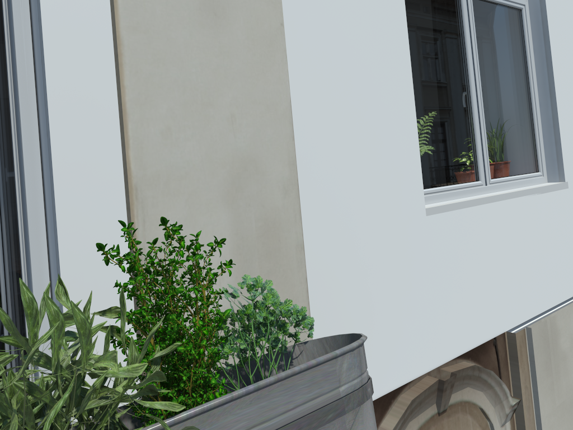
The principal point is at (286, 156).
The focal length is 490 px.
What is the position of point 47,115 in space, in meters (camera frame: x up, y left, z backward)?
(0.12, 0.69, -1.43)

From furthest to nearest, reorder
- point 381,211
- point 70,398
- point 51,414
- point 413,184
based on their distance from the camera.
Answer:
point 413,184
point 381,211
point 70,398
point 51,414

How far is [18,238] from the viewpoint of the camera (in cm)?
578

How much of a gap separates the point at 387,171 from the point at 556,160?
182cm

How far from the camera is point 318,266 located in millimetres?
1988

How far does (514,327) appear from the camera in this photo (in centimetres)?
291

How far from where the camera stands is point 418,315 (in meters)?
2.34

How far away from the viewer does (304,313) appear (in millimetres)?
683

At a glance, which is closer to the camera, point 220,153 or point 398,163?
point 220,153

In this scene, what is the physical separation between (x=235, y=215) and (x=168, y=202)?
0.25 metres

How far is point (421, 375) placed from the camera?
90.9 inches

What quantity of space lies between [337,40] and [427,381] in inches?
63.6

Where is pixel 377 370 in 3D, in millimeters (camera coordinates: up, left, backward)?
(-931, -395, -2142)

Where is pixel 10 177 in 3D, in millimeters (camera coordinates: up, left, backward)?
(-241, 3089, -5522)

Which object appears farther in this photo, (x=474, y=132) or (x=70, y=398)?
(x=474, y=132)

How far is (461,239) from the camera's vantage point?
8.54ft

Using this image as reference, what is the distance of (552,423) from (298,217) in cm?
222

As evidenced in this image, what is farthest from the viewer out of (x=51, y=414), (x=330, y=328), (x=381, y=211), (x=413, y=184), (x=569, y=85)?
(x=569, y=85)

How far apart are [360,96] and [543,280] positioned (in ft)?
6.15

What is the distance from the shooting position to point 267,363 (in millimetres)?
727

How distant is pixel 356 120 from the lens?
7.19 ft

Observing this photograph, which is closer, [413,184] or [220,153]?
[220,153]

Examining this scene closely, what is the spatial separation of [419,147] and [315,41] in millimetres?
947
